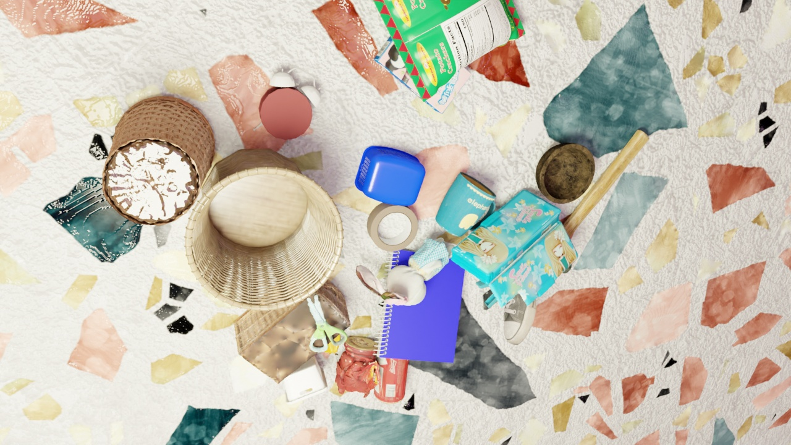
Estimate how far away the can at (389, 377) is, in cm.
117.2
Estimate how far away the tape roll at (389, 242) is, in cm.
107.6
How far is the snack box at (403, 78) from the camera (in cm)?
97.8
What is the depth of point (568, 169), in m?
1.097
